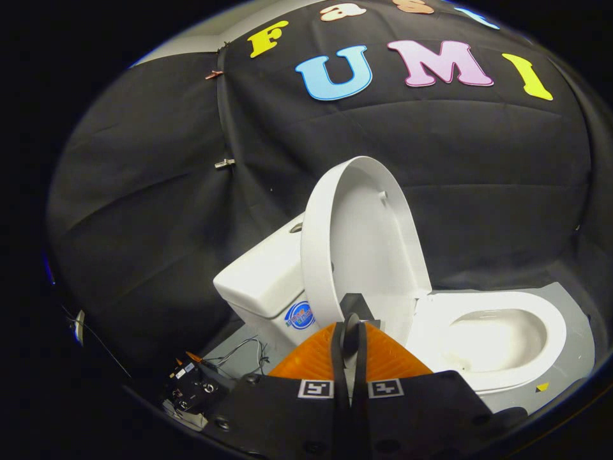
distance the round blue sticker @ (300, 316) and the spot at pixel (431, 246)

814 mm.

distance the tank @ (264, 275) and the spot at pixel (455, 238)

849 mm.

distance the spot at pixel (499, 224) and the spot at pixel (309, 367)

929 mm.

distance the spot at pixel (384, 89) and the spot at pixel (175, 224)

1153 mm.

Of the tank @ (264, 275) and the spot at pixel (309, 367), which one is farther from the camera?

The tank @ (264, 275).

